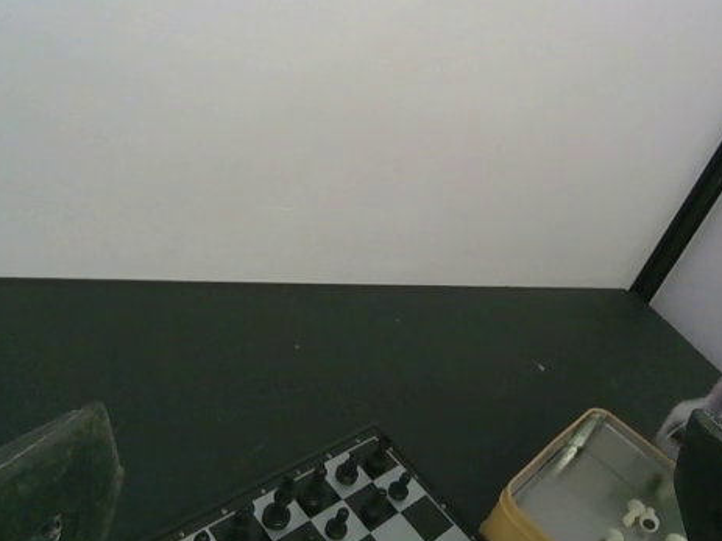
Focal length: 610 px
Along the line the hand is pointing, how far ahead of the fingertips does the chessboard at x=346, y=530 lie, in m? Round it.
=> ~0.23 meters.
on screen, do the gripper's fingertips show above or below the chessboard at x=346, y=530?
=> Above.
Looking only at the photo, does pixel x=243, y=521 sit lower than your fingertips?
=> Yes.
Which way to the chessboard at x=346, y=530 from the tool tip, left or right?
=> Left.
